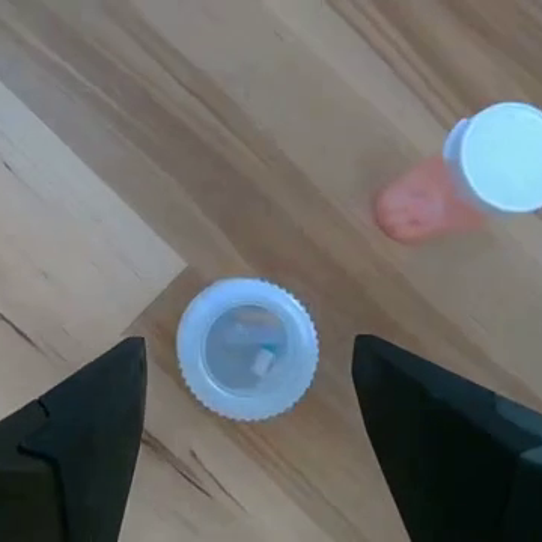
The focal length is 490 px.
How far past the fingertips, in the pointing direction, is the pink bottle at (487,167)? Round it.
2 centimeters

Which way should I jog the tool to line it up with the pink bottle at (487,167), left or right?
Right

Looking at the wrist camera feed, what's the up/down separation between the pink bottle at (487,167) and the gripper's pointing line? Round it.
Up by 4 centimeters

